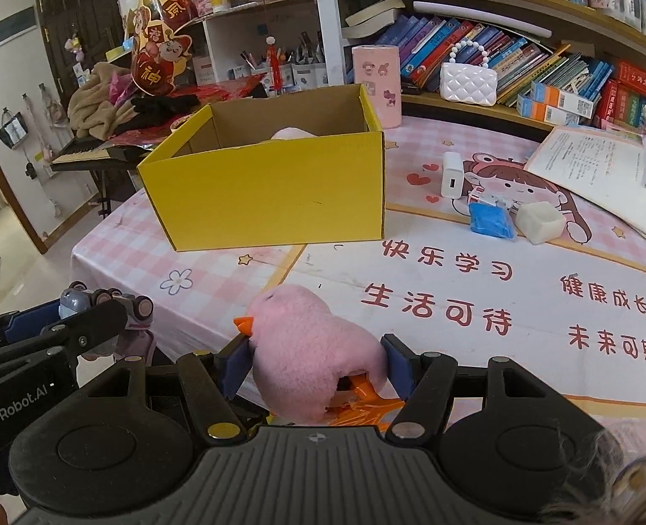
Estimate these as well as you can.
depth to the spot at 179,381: 7.7 centimeters
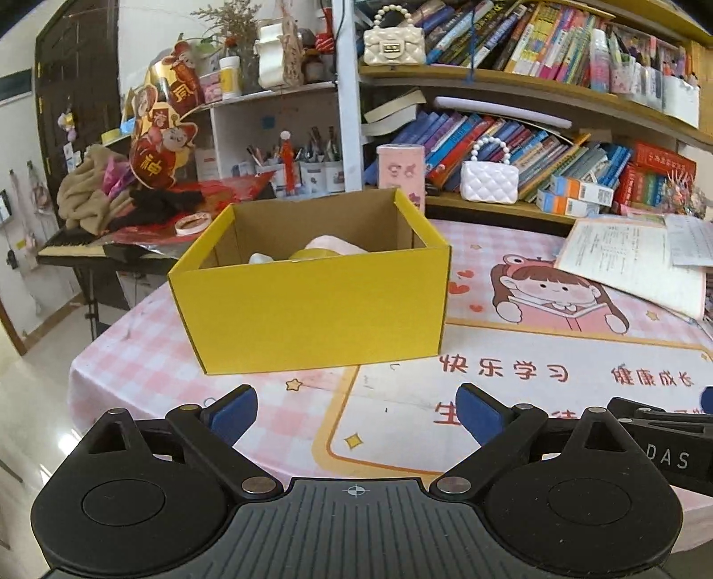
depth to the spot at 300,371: 32.8 centimeters
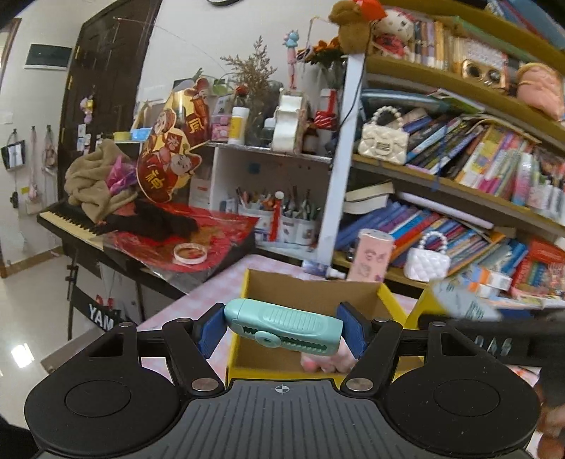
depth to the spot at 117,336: 7.8 centimeters
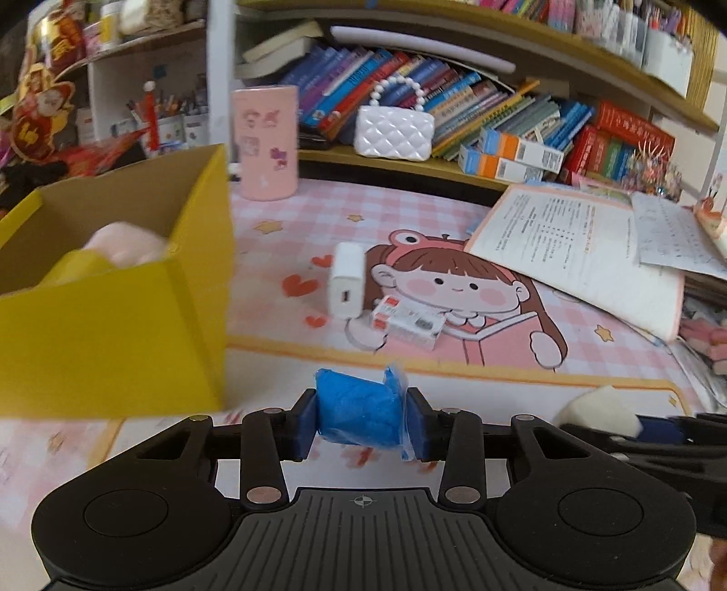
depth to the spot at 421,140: 51.1 centimeters
